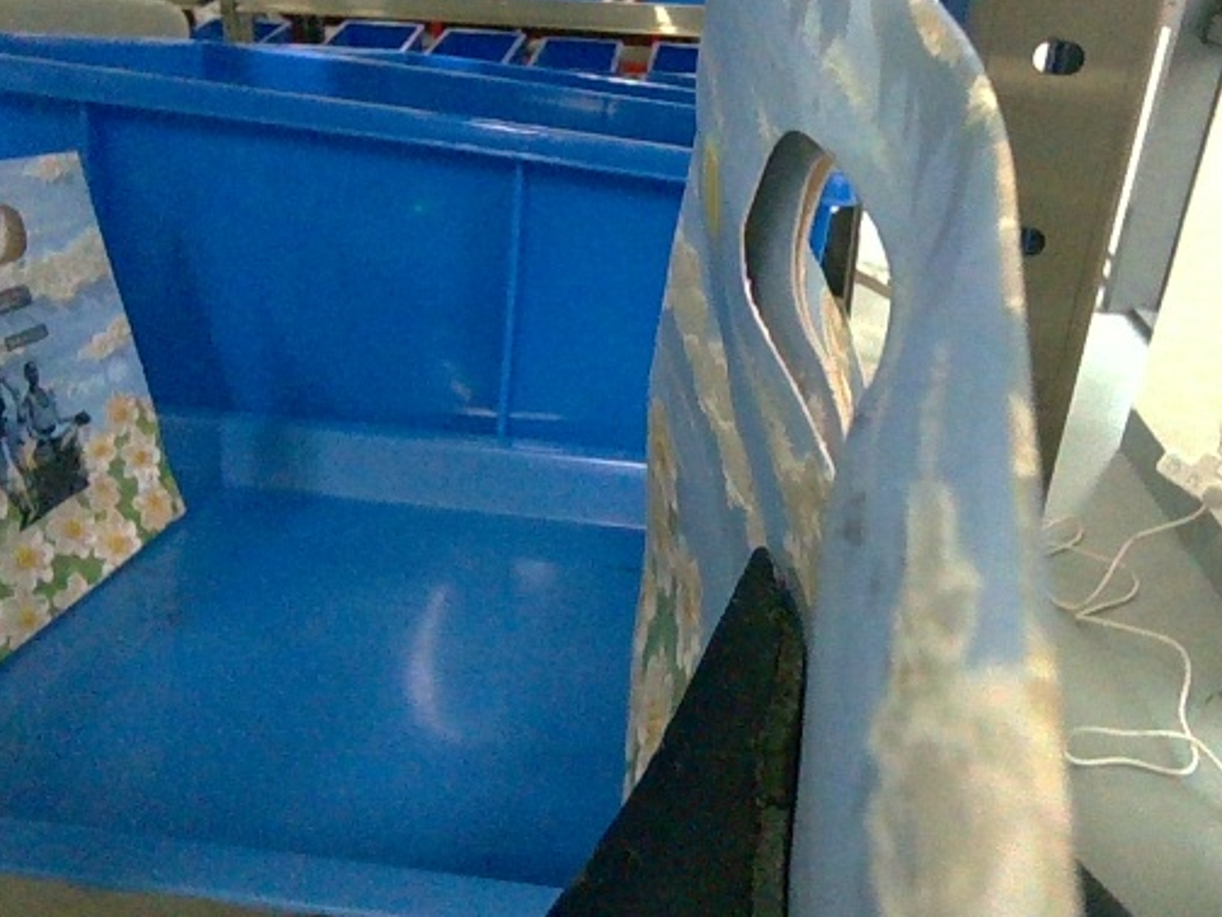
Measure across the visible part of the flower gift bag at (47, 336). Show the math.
Real size: about 17.0 cm
Endpoints: (47, 156), (47, 622)
Size in the image = 622 - 156 = 466 px
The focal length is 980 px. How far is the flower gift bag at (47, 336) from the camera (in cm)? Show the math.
Depth = focal length * real size / size in the image = 980 * 17.0 / 466 = 35.8 cm
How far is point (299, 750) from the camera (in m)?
0.335
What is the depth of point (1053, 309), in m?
0.281
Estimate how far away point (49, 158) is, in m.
0.359
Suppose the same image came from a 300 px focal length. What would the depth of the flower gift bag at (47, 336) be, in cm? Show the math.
Depth = focal length * real size / size in the image = 300 * 17.0 / 466 = 10.9 cm
